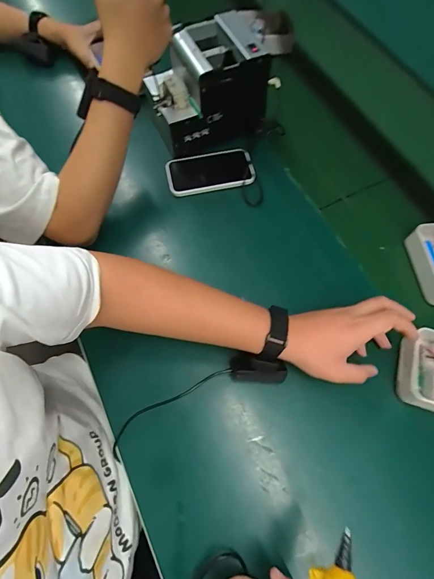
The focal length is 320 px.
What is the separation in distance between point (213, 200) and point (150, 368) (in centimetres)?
30.4

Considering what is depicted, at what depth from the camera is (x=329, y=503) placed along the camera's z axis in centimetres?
39.7

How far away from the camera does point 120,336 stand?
0.443m

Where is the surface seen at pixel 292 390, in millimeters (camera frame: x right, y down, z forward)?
(108, 145, 456)

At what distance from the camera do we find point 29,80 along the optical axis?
0.674m

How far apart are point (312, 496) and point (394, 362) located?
0.684ft

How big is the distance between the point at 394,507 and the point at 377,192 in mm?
492

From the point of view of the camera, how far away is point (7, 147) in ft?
1.351

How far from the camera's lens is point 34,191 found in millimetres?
425

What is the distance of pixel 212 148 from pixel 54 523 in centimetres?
57.8

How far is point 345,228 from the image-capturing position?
0.547 m

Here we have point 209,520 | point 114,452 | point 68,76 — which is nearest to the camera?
point 209,520

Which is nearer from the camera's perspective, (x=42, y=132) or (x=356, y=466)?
(x=356, y=466)

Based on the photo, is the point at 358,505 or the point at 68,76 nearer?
the point at 358,505

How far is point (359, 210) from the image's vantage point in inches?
22.33

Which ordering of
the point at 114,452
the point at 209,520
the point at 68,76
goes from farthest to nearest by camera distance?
the point at 68,76 → the point at 114,452 → the point at 209,520

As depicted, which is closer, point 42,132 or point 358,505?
point 358,505

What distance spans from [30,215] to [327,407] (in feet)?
1.588

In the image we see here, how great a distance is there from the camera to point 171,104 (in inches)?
20.91

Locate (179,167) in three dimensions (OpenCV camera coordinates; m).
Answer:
(-0.068, -0.221, 0.575)

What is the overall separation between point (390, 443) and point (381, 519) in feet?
0.287

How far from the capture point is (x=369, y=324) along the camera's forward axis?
377 millimetres

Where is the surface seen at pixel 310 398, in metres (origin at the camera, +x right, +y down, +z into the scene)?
(0.133, 0.155, 0.452)
